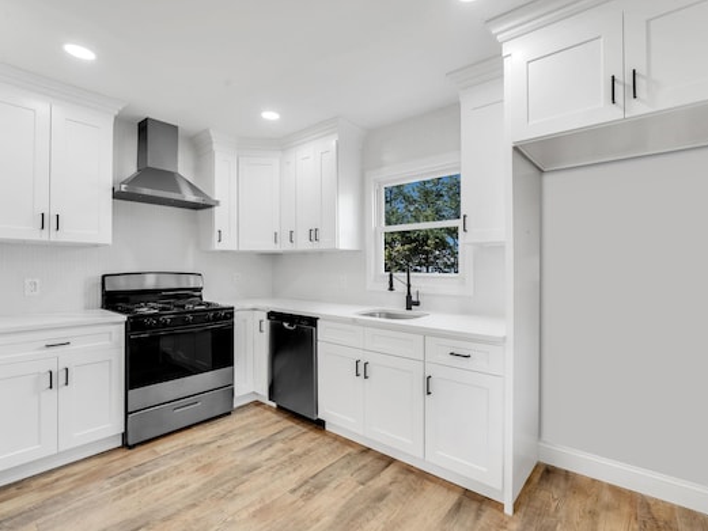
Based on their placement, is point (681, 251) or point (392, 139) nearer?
point (681, 251)

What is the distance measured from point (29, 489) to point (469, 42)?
3.70 metres

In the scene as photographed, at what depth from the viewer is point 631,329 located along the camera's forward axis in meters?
2.04

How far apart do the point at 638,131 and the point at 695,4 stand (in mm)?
496

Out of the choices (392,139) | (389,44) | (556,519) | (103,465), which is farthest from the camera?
(392,139)

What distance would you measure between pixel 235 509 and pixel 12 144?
270cm

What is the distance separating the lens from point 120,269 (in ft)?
11.0

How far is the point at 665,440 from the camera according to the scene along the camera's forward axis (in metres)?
1.92

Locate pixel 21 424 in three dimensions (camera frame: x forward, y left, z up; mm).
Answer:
(2392, 2009, -968)

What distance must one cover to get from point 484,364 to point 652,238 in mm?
1202

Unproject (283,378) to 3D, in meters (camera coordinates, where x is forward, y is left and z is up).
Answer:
(3.27, 0.60, -0.99)

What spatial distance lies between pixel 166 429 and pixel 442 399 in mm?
2155

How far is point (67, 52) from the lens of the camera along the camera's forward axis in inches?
93.1

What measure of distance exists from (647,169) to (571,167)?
15.7 inches

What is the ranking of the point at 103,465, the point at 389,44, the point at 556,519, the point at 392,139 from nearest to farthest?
the point at 556,519, the point at 389,44, the point at 103,465, the point at 392,139

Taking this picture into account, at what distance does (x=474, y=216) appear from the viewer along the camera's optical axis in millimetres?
2382

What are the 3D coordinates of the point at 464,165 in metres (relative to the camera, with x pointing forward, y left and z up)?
(2.42, -0.75, 0.68)

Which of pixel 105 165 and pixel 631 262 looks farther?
pixel 105 165

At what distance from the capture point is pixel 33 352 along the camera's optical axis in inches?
96.3

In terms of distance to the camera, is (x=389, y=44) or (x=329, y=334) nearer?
(x=389, y=44)

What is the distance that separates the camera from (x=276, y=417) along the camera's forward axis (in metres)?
3.25

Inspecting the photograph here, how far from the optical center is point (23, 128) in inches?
103

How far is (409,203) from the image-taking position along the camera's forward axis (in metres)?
3.29
